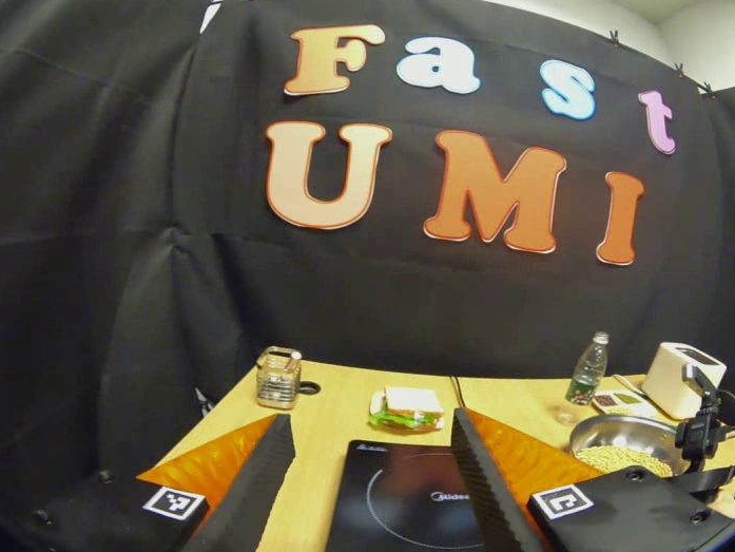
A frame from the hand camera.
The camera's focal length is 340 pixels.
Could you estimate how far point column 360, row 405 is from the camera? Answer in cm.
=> It's about 60.5 centimeters away.
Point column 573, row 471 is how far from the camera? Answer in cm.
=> Roughly 7.5 centimeters.
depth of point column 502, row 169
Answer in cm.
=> It's about 73.3 centimeters away.
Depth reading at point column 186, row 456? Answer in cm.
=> Roughly 9.1 centimeters.
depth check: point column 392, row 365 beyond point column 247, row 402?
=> Yes
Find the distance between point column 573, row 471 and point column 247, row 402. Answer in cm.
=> 60.4 centimeters
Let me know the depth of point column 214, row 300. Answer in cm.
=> About 79.8 centimeters.
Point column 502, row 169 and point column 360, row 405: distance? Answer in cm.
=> They're about 68.8 centimeters apart.
